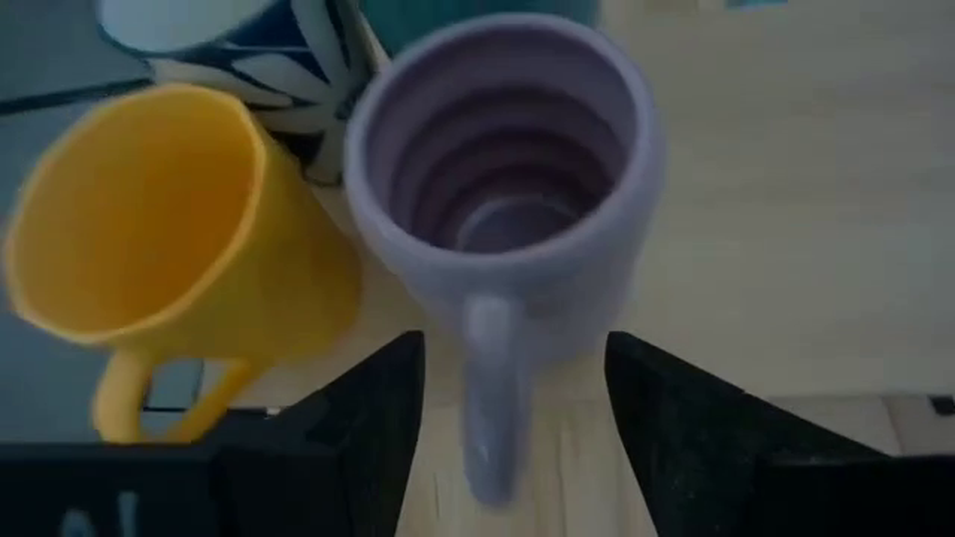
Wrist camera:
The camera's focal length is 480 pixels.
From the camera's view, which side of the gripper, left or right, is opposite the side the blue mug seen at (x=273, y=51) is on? right
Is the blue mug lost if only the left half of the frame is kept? no
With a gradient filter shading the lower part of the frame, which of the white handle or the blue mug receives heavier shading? the white handle
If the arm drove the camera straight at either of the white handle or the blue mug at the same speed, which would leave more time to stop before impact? the blue mug
